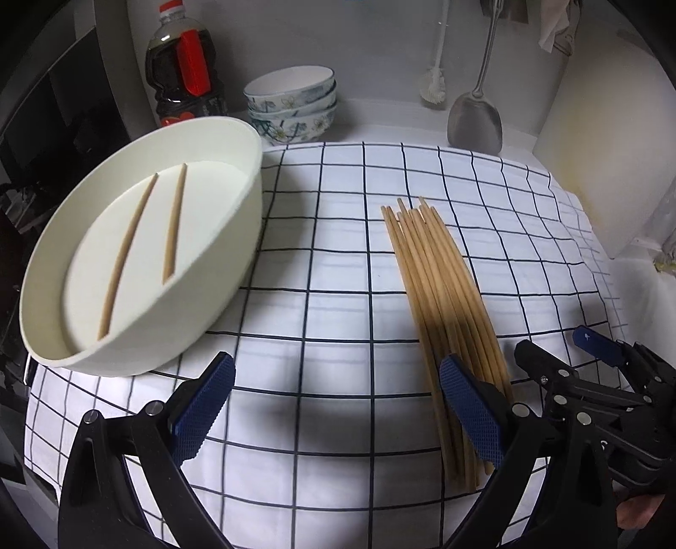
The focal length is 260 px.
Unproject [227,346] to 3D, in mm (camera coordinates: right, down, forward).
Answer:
(-80, 46, 171)

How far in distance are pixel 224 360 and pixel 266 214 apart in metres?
0.17

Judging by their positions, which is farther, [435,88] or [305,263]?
[435,88]

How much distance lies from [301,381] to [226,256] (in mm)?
92

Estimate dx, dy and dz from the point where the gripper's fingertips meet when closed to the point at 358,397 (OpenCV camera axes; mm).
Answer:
(13, 40, 25)

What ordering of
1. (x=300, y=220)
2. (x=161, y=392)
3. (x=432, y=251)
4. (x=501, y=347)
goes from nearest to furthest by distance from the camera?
(x=161, y=392) < (x=501, y=347) < (x=432, y=251) < (x=300, y=220)

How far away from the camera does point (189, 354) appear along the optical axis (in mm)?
165

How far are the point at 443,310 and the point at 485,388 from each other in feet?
0.36

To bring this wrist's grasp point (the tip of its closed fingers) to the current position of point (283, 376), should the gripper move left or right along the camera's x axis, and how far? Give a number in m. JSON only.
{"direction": "left", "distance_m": 0.036}

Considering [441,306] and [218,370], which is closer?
[218,370]

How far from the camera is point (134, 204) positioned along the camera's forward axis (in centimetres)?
22.8

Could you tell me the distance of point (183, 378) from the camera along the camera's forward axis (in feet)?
0.51

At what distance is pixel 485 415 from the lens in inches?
2.70

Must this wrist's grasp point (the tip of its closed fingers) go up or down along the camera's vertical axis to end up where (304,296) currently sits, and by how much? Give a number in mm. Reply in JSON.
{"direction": "up", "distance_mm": 24}

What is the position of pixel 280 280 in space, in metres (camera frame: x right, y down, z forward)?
(-0.045, -0.002, 0.201)

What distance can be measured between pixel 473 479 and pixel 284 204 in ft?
0.93

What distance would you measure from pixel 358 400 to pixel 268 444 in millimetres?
65

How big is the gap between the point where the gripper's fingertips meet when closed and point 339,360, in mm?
43

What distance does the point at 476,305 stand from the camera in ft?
0.61

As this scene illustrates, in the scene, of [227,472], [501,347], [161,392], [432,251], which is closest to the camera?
[227,472]

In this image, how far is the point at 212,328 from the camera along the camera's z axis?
6.97 inches

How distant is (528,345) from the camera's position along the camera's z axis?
0.13 meters

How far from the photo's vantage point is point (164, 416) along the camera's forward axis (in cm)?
6.1

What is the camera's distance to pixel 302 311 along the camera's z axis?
0.19 m

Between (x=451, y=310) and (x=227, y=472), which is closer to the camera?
(x=227, y=472)

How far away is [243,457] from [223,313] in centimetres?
10.7

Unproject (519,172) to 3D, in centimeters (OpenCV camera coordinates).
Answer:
(25.1, -15.2, 27.0)
